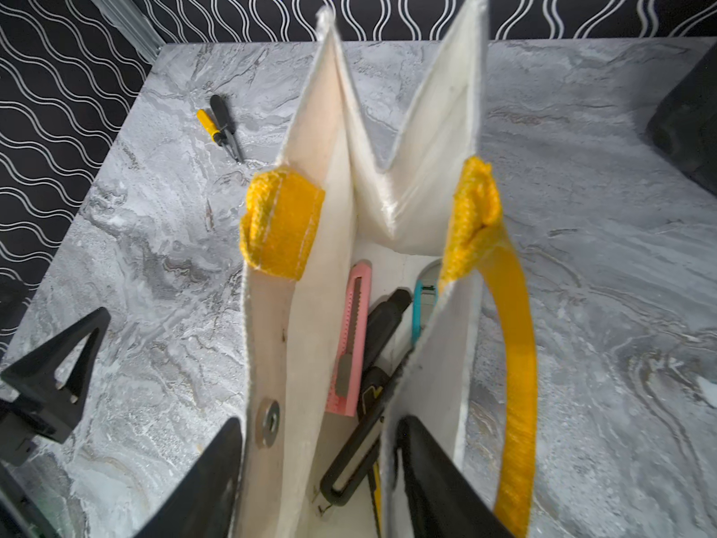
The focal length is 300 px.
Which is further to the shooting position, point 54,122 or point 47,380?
point 54,122

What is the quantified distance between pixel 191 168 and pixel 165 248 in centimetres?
12.1

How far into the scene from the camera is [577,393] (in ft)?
0.896

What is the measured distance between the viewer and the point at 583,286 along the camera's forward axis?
294 millimetres

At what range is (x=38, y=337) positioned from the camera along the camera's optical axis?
1.324 feet

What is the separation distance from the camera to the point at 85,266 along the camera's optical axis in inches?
16.64

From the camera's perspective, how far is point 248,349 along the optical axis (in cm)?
8.5

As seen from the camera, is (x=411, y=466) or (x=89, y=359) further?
(x=89, y=359)

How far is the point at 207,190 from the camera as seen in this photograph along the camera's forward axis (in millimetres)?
414

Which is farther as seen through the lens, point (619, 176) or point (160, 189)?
point (160, 189)

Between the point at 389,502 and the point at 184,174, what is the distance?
48.4 centimetres

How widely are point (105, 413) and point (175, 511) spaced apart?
431 millimetres

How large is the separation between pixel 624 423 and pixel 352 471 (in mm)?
216

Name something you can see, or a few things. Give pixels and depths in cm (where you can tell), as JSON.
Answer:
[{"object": "pink cutter", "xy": [351, 335], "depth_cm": 27.6}, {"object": "yellow handle", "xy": [517, 372]}]

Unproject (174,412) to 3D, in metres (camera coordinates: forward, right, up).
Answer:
(0.332, -0.217, -0.156)

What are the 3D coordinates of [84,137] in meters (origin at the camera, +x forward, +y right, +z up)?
(0.526, -0.538, 0.241)

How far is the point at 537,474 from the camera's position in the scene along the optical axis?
0.263 meters

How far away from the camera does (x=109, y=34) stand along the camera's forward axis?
55.6cm
